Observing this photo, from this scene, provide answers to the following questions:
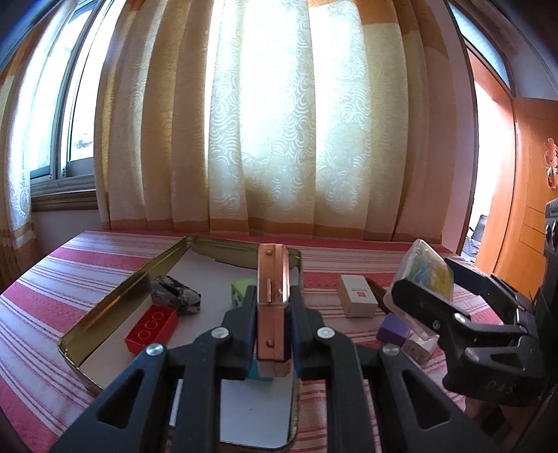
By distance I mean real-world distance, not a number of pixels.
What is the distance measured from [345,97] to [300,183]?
0.798 ft

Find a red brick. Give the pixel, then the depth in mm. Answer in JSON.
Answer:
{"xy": [151, 328], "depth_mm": 176}

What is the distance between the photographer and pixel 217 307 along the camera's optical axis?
0.822ft

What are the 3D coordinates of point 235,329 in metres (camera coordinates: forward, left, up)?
(0.082, 0.016, -0.038)

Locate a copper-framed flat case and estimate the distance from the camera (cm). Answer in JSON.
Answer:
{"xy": [273, 300], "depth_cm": 10.3}

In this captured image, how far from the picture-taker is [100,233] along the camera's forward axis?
0.426 metres

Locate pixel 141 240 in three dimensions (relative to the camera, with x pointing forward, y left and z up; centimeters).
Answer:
(41.8, 29.8, -0.6)

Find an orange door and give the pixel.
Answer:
(516, 195)

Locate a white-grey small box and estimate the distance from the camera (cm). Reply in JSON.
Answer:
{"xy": [357, 296], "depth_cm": 26.3}

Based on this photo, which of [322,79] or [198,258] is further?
[322,79]

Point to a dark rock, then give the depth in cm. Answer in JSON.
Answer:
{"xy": [176, 295], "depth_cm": 21.3}

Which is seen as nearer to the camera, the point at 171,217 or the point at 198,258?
the point at 198,258

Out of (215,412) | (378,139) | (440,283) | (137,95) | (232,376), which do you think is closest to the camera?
(215,412)

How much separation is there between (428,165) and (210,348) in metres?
0.679

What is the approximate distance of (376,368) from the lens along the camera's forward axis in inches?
2.42

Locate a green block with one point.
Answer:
[242,291]

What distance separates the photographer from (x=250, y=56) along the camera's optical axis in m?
0.366

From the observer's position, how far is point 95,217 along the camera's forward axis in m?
0.447

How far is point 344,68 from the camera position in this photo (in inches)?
14.53

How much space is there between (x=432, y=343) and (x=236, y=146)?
477 mm

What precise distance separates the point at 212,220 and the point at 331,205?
0.294 metres

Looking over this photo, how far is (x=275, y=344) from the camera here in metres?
0.091

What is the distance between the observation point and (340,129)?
17.20 inches
